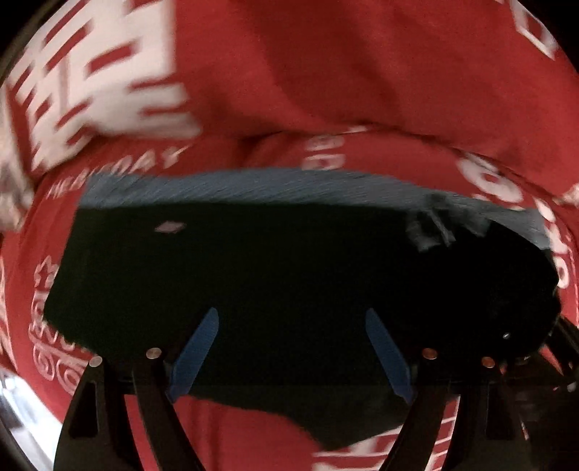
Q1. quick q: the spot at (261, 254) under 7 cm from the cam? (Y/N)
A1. N

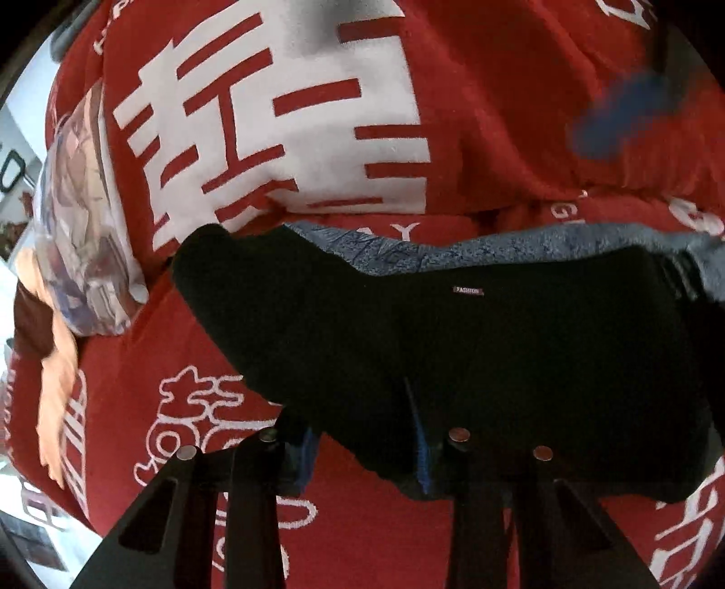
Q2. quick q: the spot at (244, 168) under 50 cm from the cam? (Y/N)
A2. Y

